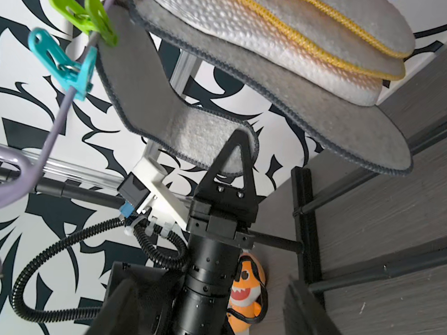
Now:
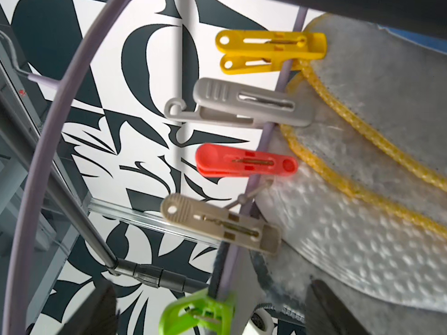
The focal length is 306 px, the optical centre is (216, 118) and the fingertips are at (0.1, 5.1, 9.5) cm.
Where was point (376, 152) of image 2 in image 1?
out of view
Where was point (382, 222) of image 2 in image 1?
out of view
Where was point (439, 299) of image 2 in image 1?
[237, 34]
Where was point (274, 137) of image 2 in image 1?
out of view
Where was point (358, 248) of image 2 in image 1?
[194, 3]
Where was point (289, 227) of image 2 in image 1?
out of view
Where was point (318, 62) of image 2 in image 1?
out of view
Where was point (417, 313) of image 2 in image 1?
[226, 44]
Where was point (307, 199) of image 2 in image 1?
out of view
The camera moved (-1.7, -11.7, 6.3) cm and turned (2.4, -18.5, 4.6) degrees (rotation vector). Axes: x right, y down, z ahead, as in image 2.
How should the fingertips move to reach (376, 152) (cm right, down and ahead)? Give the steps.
In image 1: out of view, so can't triangulate
Depth by eye ≈ 14.4 cm
Right of the camera = (x - centre x) × depth / focal length = (376 - 216) × 14.4 / 306 = 7.5 cm
Down from the camera = (y - centre y) × depth / focal length = (152 - 118) × 14.4 / 306 = 1.6 cm
From the fingertips = (right, down, depth) - fingertips = (7.5, 1.6, 14.4) - (0.1, 5.1, 9.5) = (7.4, -3.5, 4.9) cm
Would closing now pinch that exact spot? no
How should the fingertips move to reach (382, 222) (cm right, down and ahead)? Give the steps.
In image 1: out of view, so can't triangulate
Depth by eye ≈ 13.4 cm
Right of the camera ≈ 7.3 cm
Down from the camera ≈ 4.2 cm
From the fingertips = (right, down, depth) - fingertips = (7.3, 4.2, 13.4) - (0.1, 5.1, 9.5) = (7.2, -0.9, 3.9) cm
Would closing now pinch that exact spot? no
